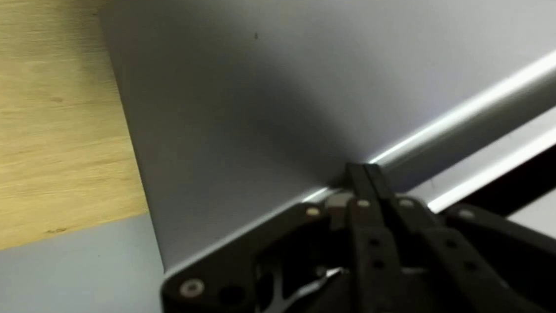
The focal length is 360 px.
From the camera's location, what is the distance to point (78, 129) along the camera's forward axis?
497 mm

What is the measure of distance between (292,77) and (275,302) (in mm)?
122

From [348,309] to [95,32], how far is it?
44.1 centimetres

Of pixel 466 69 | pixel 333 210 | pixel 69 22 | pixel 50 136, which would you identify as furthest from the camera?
pixel 50 136

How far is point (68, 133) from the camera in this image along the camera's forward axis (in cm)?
49.7

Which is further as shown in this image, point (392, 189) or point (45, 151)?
point (45, 151)

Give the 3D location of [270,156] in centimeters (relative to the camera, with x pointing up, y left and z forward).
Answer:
(0.0, 0.4, 18.5)

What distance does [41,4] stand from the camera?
14.82 inches

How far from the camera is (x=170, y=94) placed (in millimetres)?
214

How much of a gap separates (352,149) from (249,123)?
0.057 m

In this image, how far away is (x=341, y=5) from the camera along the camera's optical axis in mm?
202

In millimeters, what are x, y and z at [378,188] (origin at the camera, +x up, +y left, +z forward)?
(-12, -40, 141)

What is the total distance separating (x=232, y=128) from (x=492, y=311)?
0.148 meters

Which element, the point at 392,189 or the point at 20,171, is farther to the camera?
the point at 20,171

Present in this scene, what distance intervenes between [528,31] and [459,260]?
5.51 inches

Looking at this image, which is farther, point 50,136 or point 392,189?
point 50,136

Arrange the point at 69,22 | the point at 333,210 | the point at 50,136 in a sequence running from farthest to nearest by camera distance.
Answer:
the point at 50,136 → the point at 69,22 → the point at 333,210

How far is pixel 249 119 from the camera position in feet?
0.640

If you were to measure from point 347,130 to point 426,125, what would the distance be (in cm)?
3.7

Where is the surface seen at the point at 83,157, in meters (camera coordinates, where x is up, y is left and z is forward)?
(-0.001, 0.280, 0.536)

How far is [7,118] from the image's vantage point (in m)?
0.447

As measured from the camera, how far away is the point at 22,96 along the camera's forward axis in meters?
0.435

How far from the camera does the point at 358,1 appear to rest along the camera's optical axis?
0.201m
